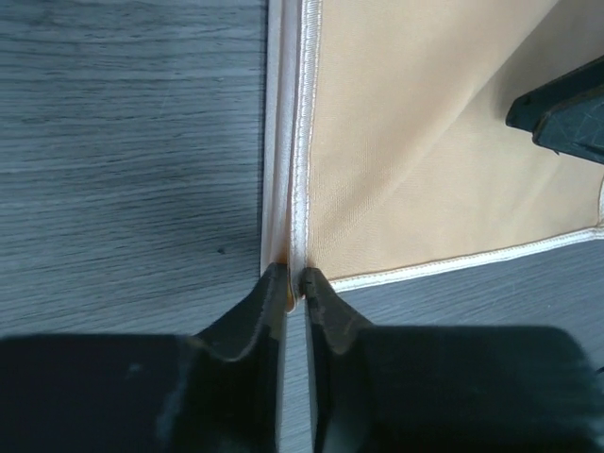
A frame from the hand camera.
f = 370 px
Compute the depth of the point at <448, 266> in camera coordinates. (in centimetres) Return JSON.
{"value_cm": 20.2}
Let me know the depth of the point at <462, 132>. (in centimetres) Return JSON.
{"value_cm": 17.4}
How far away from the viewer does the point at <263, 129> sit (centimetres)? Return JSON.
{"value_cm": 13.5}
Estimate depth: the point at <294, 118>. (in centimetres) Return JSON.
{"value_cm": 13.1}
